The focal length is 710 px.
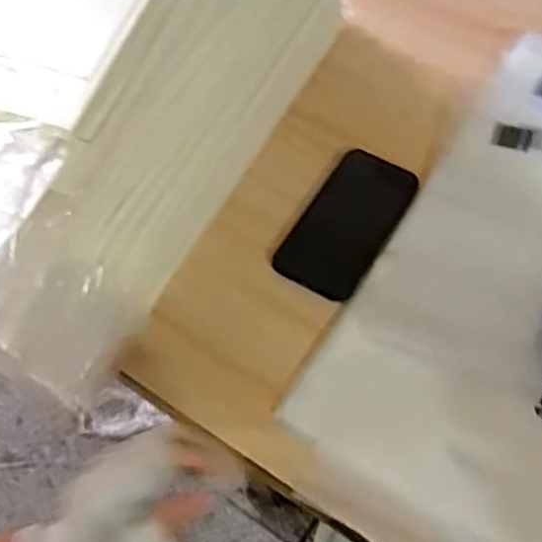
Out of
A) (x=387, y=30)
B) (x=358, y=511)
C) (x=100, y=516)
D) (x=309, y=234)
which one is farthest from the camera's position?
(x=387, y=30)

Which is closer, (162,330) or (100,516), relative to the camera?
(100,516)

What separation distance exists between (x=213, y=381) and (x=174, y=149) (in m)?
0.191

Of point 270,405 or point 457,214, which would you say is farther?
point 457,214

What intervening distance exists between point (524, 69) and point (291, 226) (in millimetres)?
294

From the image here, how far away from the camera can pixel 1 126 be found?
0.361 m

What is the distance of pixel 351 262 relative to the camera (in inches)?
24.72

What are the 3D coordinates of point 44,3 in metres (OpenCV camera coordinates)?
(-0.122, -0.145, 0.397)

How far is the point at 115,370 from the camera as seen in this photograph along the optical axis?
604mm

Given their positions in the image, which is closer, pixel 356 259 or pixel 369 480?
pixel 369 480

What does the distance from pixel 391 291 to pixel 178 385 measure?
0.194m

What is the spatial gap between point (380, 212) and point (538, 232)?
0.140m

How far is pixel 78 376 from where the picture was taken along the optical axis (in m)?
0.522

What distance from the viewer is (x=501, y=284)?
59.5cm

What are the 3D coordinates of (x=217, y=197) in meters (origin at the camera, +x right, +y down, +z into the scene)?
(-0.046, -0.064, 0.631)

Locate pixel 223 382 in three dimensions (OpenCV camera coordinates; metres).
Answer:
(-0.038, 0.091, 0.587)

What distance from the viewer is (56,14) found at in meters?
0.391

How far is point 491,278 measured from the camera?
0.599m

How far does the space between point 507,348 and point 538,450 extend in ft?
0.272

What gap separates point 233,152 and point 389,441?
27.5cm

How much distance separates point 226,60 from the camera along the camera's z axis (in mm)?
549

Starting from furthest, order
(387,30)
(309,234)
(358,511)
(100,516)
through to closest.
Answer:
1. (387,30)
2. (309,234)
3. (358,511)
4. (100,516)

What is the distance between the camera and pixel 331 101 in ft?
2.317
